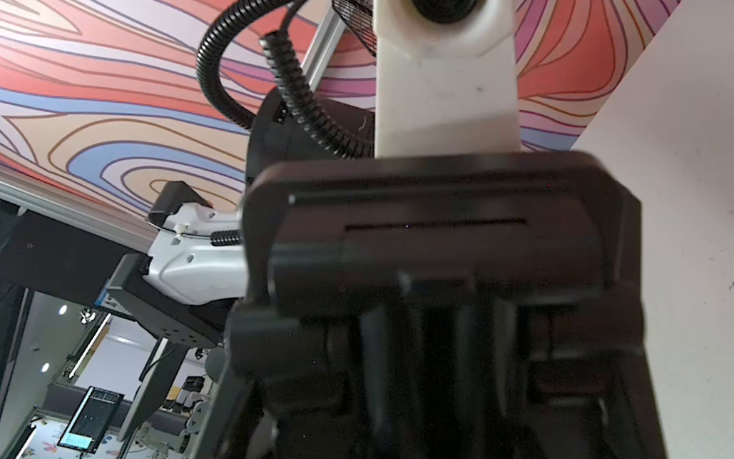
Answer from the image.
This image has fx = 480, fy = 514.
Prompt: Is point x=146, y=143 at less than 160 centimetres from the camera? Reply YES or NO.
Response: YES

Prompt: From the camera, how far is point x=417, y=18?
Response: 12.6 centimetres

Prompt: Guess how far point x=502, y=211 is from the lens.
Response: 7.4 centimetres

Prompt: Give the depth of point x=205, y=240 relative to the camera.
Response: 36.4 centimetres

